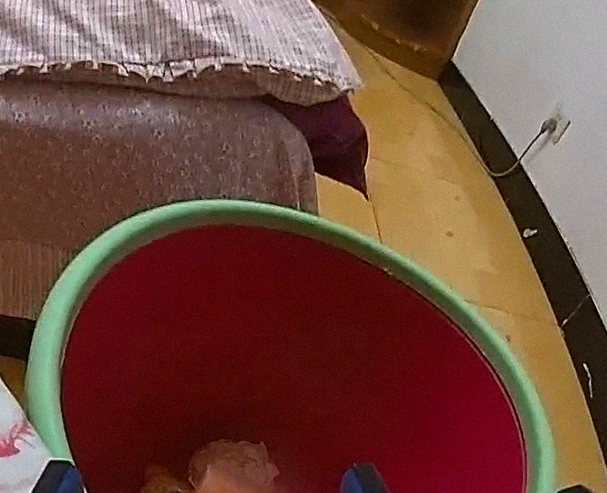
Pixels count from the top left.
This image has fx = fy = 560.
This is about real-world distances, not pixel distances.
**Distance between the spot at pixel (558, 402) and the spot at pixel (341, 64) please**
Roughly 87.7 cm

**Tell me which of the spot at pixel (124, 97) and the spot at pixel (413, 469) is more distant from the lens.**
The spot at pixel (124, 97)

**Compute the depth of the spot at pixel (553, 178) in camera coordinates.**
Roughly 145.3 cm

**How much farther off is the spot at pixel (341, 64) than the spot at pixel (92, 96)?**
Roughly 9.0 cm

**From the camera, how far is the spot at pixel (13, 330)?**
Roughly 60.0 cm

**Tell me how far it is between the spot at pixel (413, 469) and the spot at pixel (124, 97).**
Roughly 42.2 cm

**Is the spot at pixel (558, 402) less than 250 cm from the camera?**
Yes

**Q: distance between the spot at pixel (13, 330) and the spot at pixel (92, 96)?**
Roughly 29.9 cm

